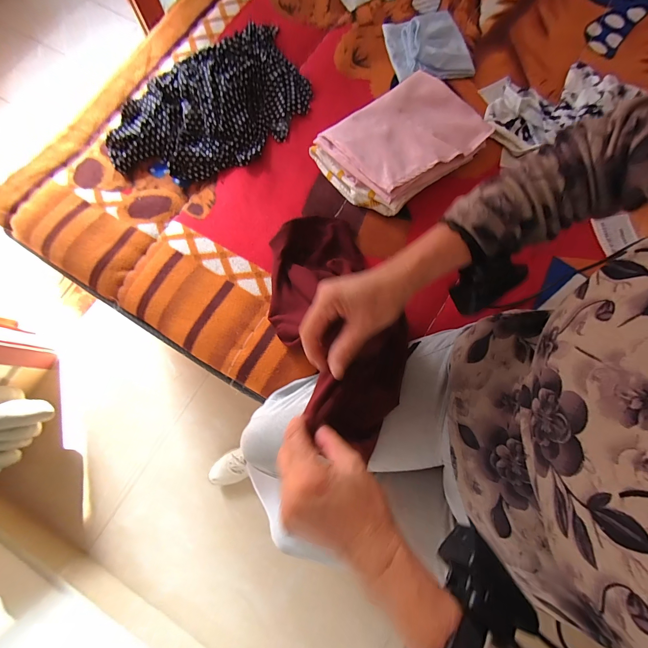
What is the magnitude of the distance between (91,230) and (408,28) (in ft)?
2.27

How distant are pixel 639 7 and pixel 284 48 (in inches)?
29.25

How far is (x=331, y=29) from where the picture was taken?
0.62 meters

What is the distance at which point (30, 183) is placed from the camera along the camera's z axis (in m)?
0.54

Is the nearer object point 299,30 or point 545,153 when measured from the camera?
point 545,153

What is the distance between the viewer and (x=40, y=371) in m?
0.92

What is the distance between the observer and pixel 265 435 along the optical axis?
0.42 metres

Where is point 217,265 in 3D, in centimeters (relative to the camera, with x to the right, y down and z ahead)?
(-17.5, -9.5, 51.0)

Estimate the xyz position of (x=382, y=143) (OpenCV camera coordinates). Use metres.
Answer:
(0.095, -0.293, 0.506)

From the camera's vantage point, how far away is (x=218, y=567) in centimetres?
82.9

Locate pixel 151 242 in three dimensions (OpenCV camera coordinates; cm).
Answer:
(-29.1, -13.6, 52.3)

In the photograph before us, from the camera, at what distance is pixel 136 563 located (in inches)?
32.21

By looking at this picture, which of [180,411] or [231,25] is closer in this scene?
[231,25]

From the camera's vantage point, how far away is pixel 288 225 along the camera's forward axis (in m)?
0.48

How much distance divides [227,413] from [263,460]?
53.5 cm

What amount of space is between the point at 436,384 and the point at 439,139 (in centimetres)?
40.5

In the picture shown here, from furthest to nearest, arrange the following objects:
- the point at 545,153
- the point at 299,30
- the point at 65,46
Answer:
the point at 65,46 → the point at 299,30 → the point at 545,153

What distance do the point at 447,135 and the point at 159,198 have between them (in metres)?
0.50

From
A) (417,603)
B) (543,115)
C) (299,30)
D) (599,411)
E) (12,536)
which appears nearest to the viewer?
(599,411)

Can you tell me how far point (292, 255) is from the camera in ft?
1.62

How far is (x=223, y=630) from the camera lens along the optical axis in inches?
31.58

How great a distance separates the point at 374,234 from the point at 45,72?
156.3 cm

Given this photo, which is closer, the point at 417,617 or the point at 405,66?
the point at 417,617
